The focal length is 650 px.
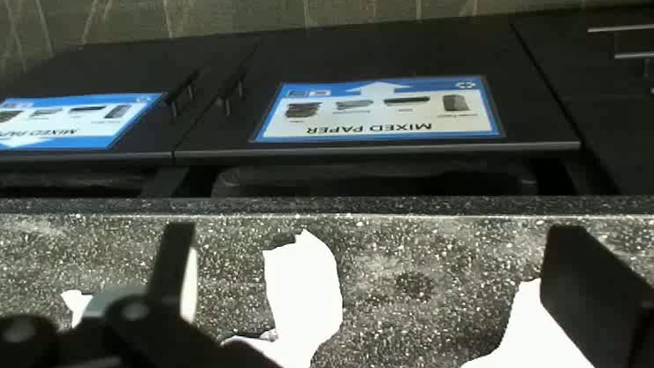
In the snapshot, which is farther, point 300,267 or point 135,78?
point 135,78

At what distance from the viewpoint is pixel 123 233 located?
2.015 feet

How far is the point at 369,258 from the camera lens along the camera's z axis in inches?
23.36

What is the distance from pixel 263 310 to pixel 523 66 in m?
0.552

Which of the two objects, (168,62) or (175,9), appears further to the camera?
(175,9)

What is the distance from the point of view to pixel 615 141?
697mm

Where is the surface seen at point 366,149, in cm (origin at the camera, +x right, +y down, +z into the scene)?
(4.3, -4.0, 74.2)

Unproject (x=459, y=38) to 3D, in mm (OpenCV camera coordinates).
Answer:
(224, -251, 1141)

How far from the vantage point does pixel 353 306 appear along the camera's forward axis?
0.619 meters

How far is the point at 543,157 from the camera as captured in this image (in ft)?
2.382

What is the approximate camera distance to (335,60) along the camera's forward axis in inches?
42.55

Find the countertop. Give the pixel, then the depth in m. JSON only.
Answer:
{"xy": [431, 328], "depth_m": 0.619}

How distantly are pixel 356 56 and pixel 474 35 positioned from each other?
213 mm

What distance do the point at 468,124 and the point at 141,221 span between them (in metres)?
0.396

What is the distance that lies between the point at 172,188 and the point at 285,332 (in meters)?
0.233

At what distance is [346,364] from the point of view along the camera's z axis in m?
0.651

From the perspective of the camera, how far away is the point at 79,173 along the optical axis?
79.8 cm
